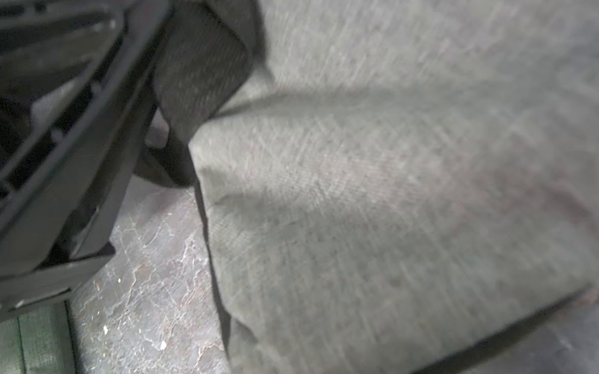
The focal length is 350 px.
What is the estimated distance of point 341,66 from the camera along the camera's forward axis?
0.323 ft

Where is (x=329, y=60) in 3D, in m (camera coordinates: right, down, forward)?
(0.009, -0.034, 0.101)

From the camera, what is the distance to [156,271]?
0.601 feet

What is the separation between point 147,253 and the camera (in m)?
0.188

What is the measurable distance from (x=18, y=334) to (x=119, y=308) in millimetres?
63

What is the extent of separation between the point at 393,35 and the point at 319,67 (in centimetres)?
2.3

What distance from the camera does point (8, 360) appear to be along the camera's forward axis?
0.202 meters

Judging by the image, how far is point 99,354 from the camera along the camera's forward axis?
210mm

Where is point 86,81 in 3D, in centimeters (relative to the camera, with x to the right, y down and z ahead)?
(-5.9, -2.7, 10.1)

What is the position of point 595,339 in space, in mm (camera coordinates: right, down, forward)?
(78, 37, 85)

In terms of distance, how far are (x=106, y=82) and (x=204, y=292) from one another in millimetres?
96

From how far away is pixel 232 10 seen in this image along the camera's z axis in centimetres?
11.8

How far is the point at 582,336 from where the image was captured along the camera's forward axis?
8.6 centimetres

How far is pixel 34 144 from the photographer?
9.3 cm

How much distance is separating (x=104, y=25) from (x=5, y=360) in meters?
0.200

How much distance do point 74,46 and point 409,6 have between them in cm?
10.0

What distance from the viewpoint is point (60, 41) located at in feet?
0.364
